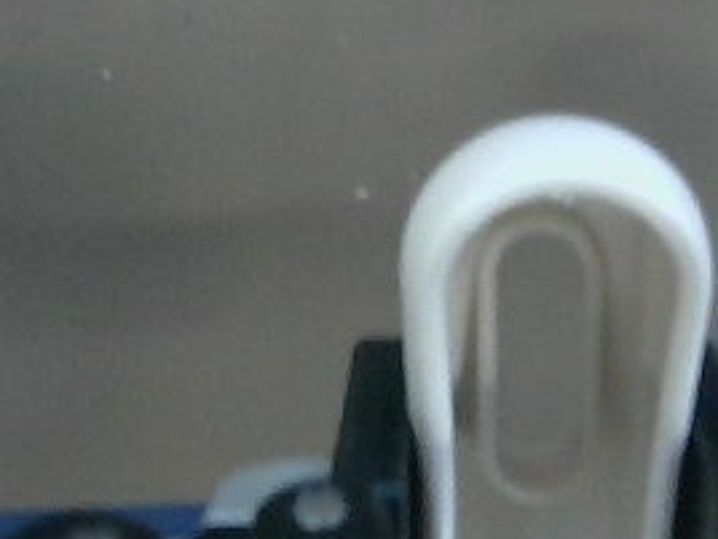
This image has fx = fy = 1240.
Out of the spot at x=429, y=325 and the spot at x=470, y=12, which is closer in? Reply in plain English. The spot at x=429, y=325 is the nearer one.
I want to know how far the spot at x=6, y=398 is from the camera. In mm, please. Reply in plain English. About 291 mm.
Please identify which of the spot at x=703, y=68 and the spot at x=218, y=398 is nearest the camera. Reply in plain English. I'd say the spot at x=703, y=68.
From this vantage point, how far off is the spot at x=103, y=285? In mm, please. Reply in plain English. Roughly 276 mm.
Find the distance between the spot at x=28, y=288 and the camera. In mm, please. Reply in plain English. Around 277 mm.
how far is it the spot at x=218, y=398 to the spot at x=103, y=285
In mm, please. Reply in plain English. approx 38 mm
